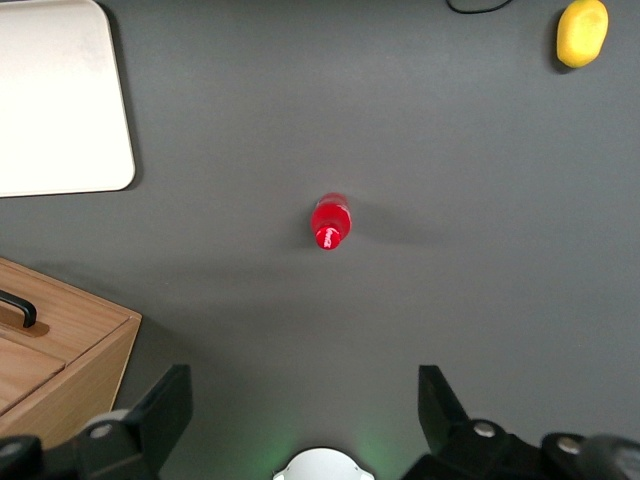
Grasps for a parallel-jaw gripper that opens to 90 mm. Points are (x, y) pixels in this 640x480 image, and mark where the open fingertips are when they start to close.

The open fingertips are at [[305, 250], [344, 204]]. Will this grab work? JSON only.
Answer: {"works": true}

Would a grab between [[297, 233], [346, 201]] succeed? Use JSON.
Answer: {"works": false, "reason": "slips"}

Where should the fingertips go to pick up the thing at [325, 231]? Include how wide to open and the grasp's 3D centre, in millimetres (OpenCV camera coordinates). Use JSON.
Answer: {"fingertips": [[303, 243], [354, 216]], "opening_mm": 68, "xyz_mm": [5, -12, 451]}

